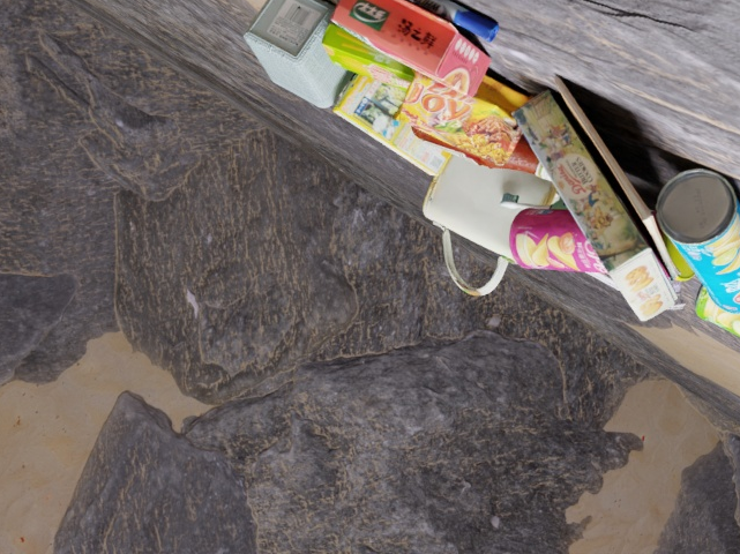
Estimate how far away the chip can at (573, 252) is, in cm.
113.2
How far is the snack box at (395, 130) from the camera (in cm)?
119.9
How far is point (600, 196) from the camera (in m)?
0.962
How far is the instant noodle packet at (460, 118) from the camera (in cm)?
102.5
